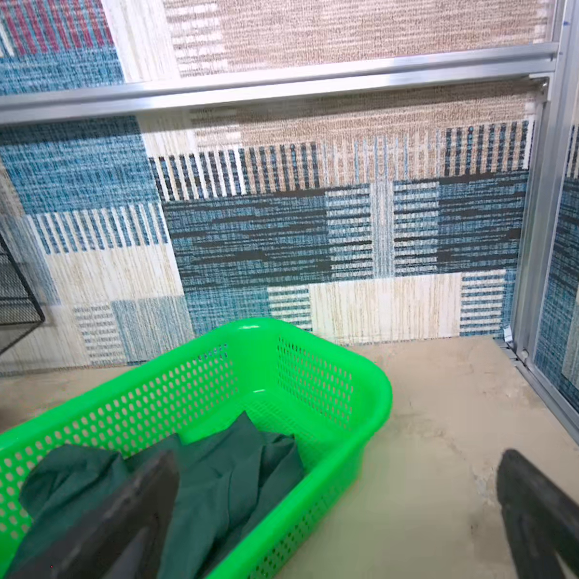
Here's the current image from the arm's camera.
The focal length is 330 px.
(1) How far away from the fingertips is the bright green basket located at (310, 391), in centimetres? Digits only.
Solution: 32.9
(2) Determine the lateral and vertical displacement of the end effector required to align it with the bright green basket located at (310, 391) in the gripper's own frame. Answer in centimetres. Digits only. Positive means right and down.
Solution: (-3.2, 20.9)
